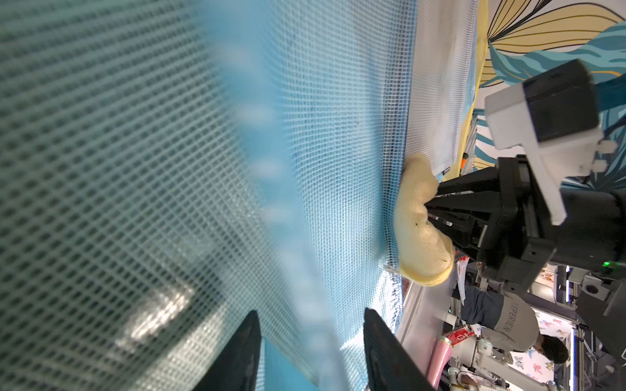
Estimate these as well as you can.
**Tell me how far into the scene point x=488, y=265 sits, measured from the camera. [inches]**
Approximately 7.5 in.

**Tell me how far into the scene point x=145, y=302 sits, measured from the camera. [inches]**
Approximately 3.0 in.

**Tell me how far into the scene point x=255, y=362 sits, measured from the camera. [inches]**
Approximately 3.4 in.

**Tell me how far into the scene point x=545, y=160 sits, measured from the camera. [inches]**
Approximately 5.7 in.

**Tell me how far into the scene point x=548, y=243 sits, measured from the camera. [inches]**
Approximately 5.8 in.

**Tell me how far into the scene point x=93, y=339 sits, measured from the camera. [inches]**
Approximately 2.7 in.

